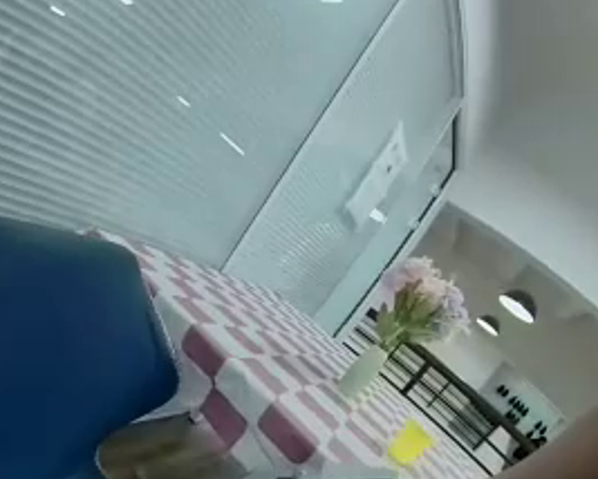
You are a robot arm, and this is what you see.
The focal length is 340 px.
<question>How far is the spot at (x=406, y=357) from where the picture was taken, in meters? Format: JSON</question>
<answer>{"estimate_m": 3.282}</answer>
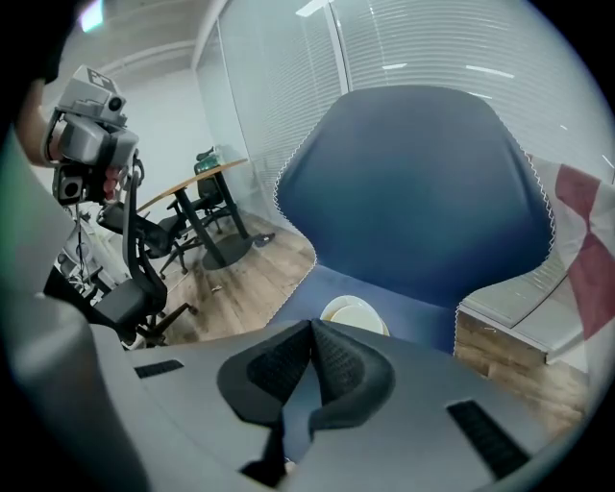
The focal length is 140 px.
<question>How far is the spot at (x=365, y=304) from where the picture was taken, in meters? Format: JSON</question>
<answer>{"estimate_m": 0.292}</answer>
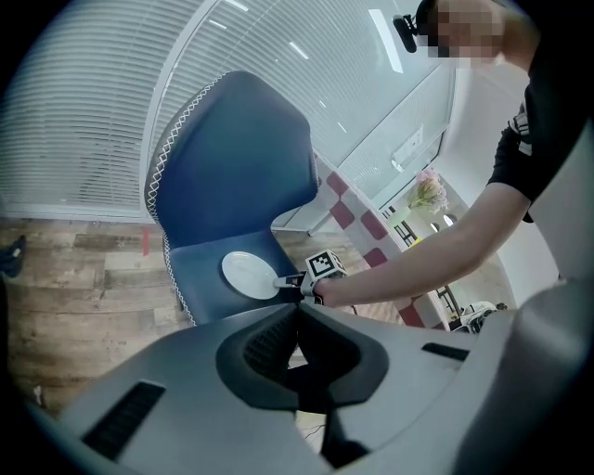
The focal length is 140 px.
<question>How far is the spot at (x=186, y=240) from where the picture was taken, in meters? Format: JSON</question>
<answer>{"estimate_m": 0.280}</answer>
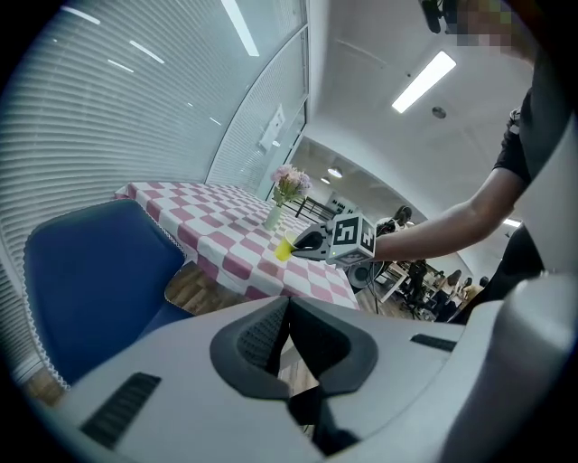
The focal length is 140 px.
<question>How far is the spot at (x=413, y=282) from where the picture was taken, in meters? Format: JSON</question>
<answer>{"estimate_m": 2.690}</answer>
